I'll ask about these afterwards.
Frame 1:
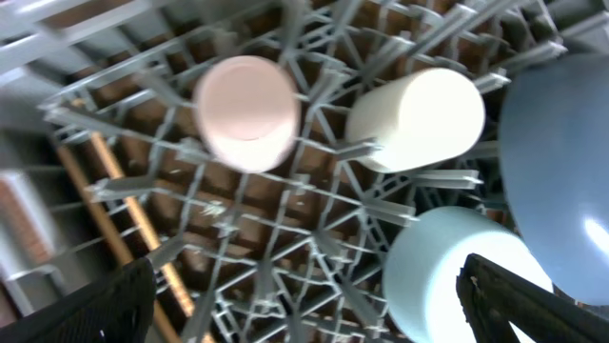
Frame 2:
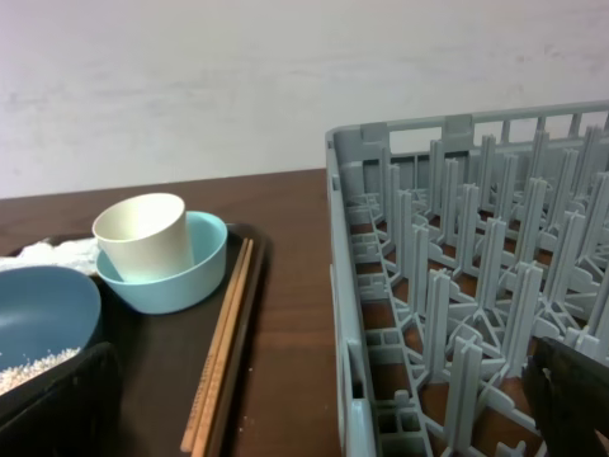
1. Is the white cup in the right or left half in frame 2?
Left
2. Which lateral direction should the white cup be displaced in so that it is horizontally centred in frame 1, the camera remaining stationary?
Left
